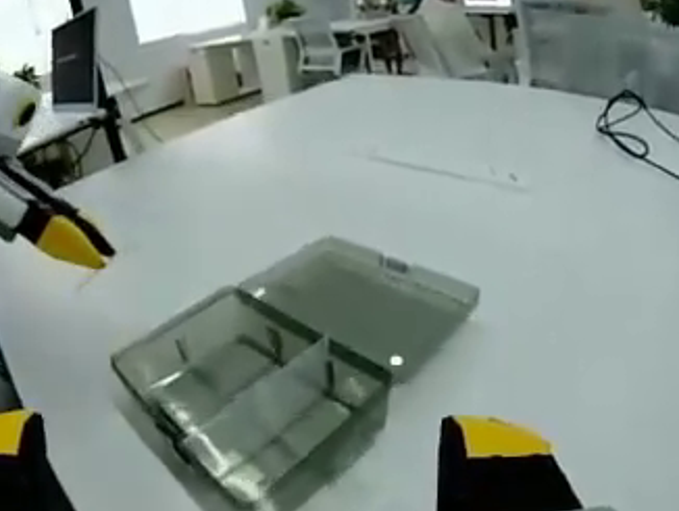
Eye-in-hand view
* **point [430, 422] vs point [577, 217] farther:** point [577, 217]
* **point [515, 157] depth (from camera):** 25 inches
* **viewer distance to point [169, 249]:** 19 inches
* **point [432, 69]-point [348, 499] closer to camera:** point [348, 499]
